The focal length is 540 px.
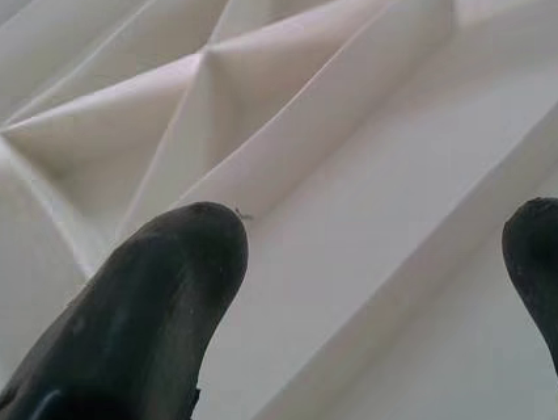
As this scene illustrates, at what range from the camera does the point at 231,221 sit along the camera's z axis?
9.4cm

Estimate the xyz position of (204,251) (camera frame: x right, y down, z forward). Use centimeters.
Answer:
(-1.1, 0.6, 8.4)

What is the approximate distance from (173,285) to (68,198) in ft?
0.545

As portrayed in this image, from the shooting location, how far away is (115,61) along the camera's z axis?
25.0 centimetres

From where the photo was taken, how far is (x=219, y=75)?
8.29 inches

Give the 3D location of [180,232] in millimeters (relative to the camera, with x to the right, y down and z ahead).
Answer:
(-14, 3, 80)

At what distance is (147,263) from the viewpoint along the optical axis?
7.2 cm

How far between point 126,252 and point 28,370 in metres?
0.019

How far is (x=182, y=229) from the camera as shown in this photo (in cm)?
8.2

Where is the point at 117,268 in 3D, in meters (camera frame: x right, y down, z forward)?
(-0.021, 0.007, 0.071)

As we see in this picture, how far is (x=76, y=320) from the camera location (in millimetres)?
64

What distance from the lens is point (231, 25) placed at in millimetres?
226

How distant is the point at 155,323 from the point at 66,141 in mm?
184

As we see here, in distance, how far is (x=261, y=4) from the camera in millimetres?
231

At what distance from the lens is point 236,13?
0.229 meters
